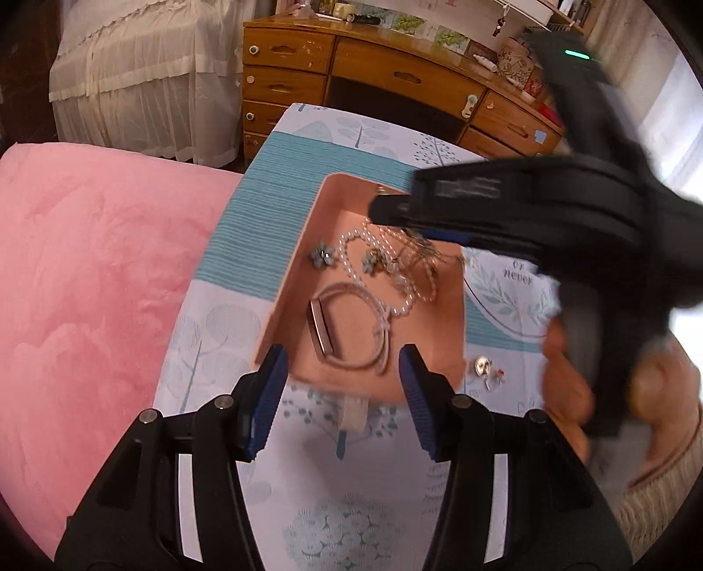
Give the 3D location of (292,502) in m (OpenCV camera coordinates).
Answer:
(-0.037, 0.158, 0.136)

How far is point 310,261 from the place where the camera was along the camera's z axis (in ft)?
0.717

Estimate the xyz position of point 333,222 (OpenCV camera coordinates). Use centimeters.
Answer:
(-1.1, -5.1, 25.0)

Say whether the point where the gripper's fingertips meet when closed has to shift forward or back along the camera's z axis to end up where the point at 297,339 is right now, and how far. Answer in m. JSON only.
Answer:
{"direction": "forward", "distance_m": 0.064}

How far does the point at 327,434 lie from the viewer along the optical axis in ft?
0.549

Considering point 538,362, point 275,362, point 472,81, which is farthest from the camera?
point 472,81

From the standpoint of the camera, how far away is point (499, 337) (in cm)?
23.3

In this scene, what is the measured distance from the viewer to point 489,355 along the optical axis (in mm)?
222

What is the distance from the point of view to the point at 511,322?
0.246 metres

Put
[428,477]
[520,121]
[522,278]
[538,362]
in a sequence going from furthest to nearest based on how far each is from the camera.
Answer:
1. [520,121]
2. [522,278]
3. [538,362]
4. [428,477]

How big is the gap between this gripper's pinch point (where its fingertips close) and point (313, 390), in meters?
0.073

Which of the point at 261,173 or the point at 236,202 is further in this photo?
the point at 261,173

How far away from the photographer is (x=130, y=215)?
350 mm

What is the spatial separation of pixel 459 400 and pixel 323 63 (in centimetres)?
96.7

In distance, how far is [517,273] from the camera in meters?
0.283

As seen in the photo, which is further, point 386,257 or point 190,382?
point 386,257

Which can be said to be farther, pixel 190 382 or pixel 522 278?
pixel 522 278

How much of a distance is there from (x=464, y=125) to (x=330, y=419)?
3.199ft

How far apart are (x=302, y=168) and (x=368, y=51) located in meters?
0.685

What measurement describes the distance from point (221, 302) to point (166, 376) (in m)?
0.075

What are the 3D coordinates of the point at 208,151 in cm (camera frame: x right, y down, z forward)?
(-58.5, -53.2, 95.8)

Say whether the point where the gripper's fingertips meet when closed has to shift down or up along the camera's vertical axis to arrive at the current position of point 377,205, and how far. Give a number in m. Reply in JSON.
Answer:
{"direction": "up", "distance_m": 0.076}

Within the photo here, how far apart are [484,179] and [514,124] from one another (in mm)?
973

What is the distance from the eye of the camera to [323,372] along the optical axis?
0.187m

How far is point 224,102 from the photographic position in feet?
2.726

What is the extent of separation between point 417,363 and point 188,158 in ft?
4.313

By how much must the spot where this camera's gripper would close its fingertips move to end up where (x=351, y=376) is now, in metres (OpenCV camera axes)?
(0.005, 0.039, 0.059)
